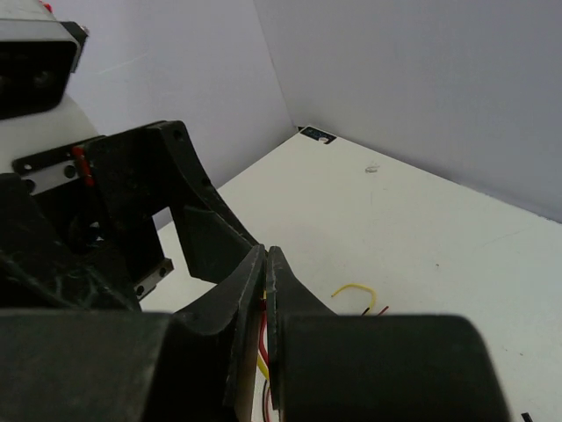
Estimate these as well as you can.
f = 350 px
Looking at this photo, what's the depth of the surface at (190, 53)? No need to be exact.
Roughly 719mm.
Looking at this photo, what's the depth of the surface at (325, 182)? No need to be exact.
Roughly 735mm.
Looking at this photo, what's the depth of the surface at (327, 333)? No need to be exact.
Roughly 34mm.
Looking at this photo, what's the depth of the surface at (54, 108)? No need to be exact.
Roughly 168mm.
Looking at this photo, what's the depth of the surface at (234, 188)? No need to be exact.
Roughly 820mm.
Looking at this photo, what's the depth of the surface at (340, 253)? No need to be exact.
Roughly 591mm.
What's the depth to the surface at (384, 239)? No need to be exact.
Roughly 584mm.
